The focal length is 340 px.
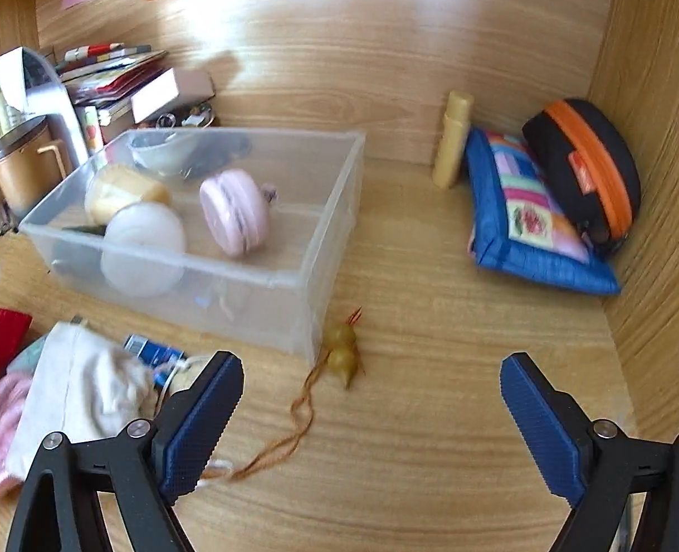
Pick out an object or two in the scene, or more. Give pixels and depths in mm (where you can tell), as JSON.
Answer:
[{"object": "white lidded tub", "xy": [144, 246]}, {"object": "desk", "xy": [431, 452], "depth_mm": 170}, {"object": "brown cord", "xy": [308, 402]}, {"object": "pink round case", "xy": [233, 209], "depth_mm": 233}]

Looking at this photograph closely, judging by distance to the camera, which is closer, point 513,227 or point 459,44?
point 513,227

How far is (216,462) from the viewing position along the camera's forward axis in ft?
0.534

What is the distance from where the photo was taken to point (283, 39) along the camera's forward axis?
12.08 inches

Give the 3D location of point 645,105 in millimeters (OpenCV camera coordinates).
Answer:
(248, -140, 172)

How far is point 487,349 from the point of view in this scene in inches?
8.51

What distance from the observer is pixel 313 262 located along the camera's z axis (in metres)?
0.160

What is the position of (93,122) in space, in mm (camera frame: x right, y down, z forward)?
(-282, -167, 287)

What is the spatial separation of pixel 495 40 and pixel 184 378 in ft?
1.301

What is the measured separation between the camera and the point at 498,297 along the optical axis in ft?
0.815

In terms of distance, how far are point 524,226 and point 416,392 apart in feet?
0.446

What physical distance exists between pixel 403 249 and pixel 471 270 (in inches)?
2.34

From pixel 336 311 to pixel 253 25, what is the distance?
12.53 inches

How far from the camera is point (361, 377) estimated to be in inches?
8.04

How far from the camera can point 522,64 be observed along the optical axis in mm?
272

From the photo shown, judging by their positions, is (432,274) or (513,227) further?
(432,274)

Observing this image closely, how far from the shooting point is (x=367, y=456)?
6.66 inches

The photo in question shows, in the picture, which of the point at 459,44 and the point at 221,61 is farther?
the point at 221,61
